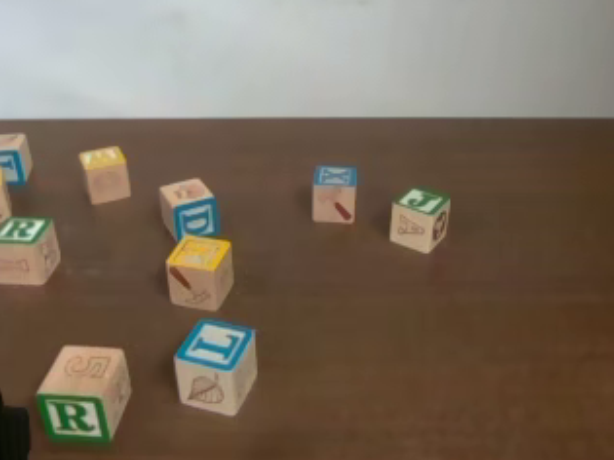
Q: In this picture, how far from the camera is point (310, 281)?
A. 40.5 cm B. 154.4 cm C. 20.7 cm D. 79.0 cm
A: A
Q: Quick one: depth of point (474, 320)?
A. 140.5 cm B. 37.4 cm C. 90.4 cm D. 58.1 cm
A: B
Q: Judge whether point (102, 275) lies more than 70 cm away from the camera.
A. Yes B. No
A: B
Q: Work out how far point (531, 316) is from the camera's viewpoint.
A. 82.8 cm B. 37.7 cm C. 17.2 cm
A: B
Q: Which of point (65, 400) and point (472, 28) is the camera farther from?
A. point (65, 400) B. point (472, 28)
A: B
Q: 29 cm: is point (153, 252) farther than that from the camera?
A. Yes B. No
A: A
